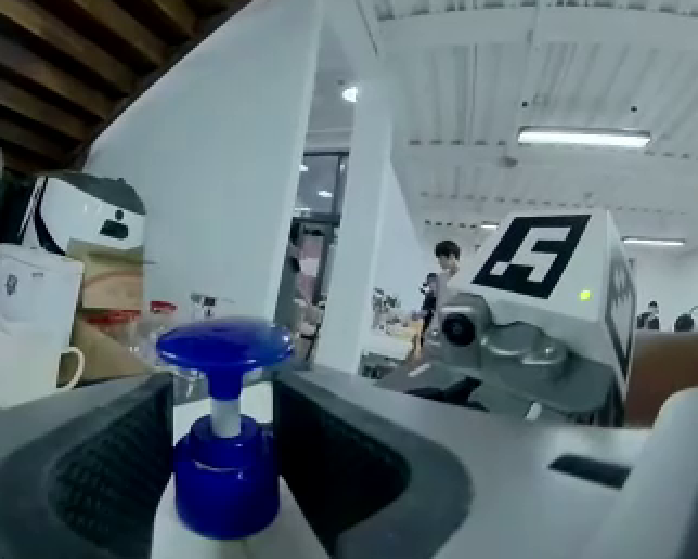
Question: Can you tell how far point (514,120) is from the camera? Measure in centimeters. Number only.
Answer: 299

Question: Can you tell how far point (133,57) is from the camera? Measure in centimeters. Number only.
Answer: 135

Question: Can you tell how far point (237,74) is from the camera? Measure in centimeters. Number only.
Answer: 147

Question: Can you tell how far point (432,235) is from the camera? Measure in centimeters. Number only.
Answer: 625

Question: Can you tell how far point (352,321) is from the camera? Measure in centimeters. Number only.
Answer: 212

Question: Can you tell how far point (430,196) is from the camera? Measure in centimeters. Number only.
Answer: 541

